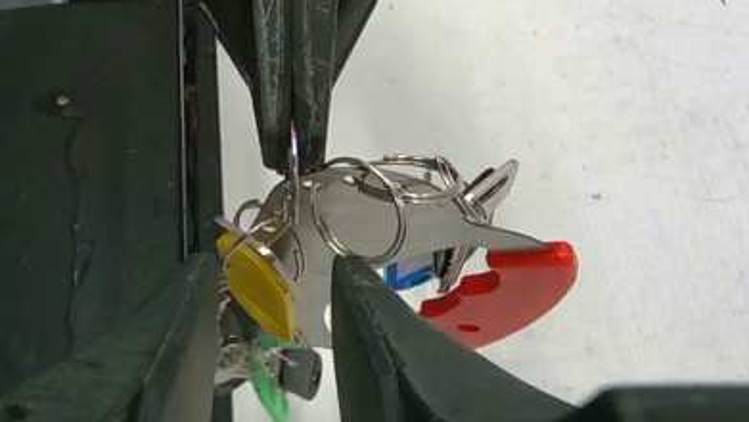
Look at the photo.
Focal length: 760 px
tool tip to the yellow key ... 2.0 cm
